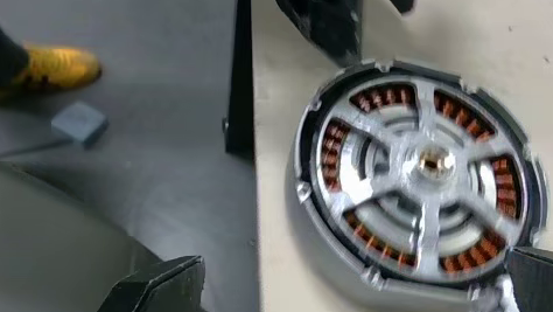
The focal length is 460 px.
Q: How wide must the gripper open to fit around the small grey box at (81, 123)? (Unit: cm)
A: 8.8
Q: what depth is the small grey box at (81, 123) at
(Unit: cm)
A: 86.9
